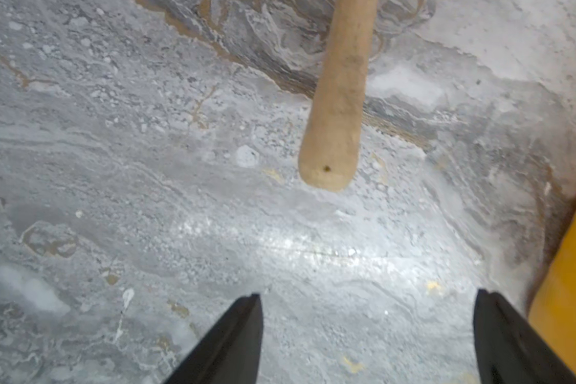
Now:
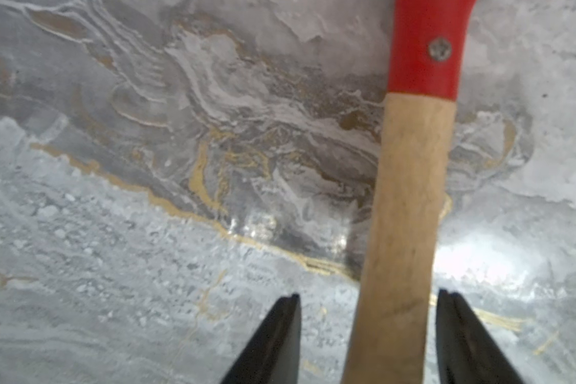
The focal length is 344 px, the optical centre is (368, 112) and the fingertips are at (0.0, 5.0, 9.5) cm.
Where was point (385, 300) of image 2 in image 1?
[340, 53]
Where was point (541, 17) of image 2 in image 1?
out of view
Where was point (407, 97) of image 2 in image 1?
out of view
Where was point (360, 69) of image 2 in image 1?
out of view
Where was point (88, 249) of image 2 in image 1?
[107, 58]
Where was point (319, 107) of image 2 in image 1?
out of view
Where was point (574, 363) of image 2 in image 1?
[463, 177]
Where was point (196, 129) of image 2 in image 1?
out of view
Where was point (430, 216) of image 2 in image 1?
[367, 8]
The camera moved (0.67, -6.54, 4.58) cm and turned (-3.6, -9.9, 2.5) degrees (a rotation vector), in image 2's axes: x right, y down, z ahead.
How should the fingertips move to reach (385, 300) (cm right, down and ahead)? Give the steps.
Match in image 1: (340, 53)
Lens distortion: small
Corrected for the turn = (340, 53) rotated by (3.6, 9.9, -2.5) degrees = (397, 30)
Disparity in y = 30 − 300 = -270 px
Pixels from centre = 30 − 112 = -82 px
Depth = (focal length × move down − pixels from centre × move ahead) / disparity = (344 × (-6.54) − (-82) × 4.58) / (-270) = (-2249.76 − (-375.56)) / (-270) = -1874.2 / (-270) = 6.9 cm
Right of the camera ≈ 0.3 cm
Down from the camera ≈ 3.5 cm
From the fingertips = (right, down, depth) − fingertips = (0.3, 3.5, 6.9) − (0.0, 5.0, 9.5) = (0.3, -1.5, -2.6) cm
Would the fingertips close on that exact spot? no
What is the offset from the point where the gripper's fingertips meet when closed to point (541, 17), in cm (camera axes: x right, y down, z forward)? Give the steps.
Match in image 1: out of view, so can't triangulate
Estimated depth ≈ 9.0 cm
Right of the camera ≈ 4.5 cm
Down from the camera ≈ -2.3 cm
From the fingertips = (right, down, depth) − fingertips = (4.5, -2.3, 9.0) − (0.0, 5.0, 9.5) = (4.5, -7.3, -0.5) cm
Would the fingertips close on that exact spot? no
